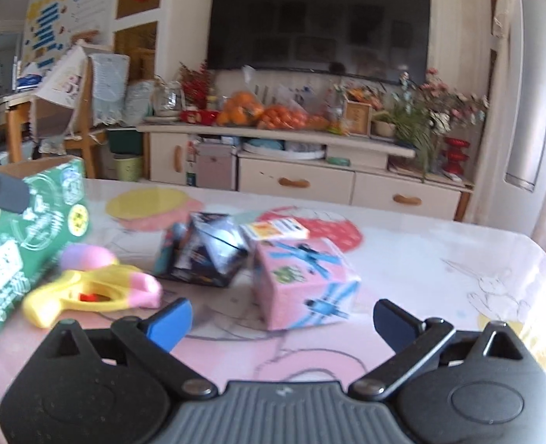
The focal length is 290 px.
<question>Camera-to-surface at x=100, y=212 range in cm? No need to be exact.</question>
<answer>39 centimetres</answer>
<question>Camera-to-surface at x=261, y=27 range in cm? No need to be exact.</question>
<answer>125 centimetres</answer>
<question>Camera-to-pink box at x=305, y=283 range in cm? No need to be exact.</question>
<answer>19 centimetres</answer>
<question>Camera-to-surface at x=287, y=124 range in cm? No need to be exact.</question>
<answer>122 centimetres</answer>
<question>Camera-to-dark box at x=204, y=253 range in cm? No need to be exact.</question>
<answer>22 centimetres</answer>
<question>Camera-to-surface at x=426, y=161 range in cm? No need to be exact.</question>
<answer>113 centimetres</answer>
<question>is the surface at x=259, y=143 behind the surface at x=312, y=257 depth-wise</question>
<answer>yes</answer>
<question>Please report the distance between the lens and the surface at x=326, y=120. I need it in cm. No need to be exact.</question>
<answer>124 centimetres</answer>
